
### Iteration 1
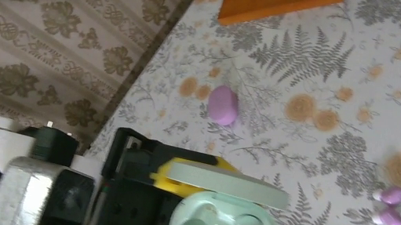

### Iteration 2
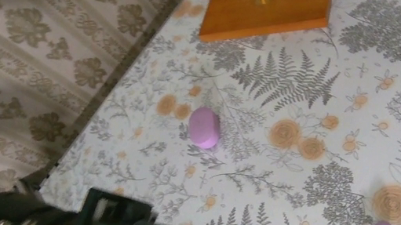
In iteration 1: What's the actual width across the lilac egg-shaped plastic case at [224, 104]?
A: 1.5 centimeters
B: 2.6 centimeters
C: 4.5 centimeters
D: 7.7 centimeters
C: 4.5 centimeters
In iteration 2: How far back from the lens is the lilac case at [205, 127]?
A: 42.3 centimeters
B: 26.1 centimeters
A: 42.3 centimeters
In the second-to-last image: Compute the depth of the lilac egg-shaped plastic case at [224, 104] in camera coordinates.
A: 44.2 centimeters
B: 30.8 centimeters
A: 44.2 centimeters
